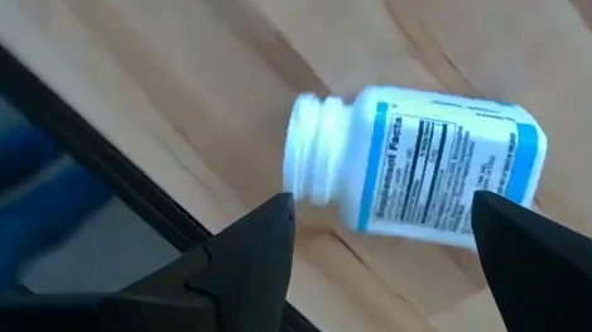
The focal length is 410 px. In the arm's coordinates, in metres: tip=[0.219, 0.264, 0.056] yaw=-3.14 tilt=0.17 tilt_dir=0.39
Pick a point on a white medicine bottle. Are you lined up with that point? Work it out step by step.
White medicine bottle: pixel (395, 154)
Spot straight below the gripper: (397, 158)
Error right in the picture ≈ -0.001 m
Error up in the picture ≈ 0.001 m
Picture right, in the arm's axes = (cos(yaw), sin(yaw)) = (cos(-3.14), sin(-3.14)) = (-1.000, -0.002)
Picture up, in the arm's axes = (-sin(yaw), cos(yaw)) = (0.002, -1.000)
Move = error right × picture right + error up × picture up = -0.001 × (-1.000, -0.002) + 0.001 × (0.002, -1.000) = (0.001, -0.001) m
New position = tip + move = (0.219, 0.264) + (0.001, -0.001) = (0.220, 0.263) m
Length of the move = √(0.001² + (-0.001)²) = 0.001 m
Lined up (within 0.02 m)? 0.001 < 0.02, so yes
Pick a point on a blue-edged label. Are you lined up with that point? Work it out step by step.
Blue-edged label: pixel (378, 135)
Spot straight below the gripper: (397, 158)
Error right in the picture ≈ -0.007 m
Error up in the picture ≈ 0.007 m
Picture right, in the arm's axes = (cos(yaw), sin(yaw)) = (cos(-3.14), sin(-3.14)) = (-1.000, -0.002)
Picture up, in the arm's axes = (-sin(yaw), cos(yaw)) = (0.002, -1.000)
Move = error right × picture right + error up × picture up = -0.007 × (-1.000, -0.002) + 0.007 × (0.002, -1.000) = (0.007, -0.007) m
New position = tip + move = (0.219, 0.264) + (0.007, -0.007) = (0.226, 0.257) m
Length of the move = √(0.007² + (-0.007)²) = 0.010 m
Lined up (within 0.02 m)? 0.010 < 0.02, so yes
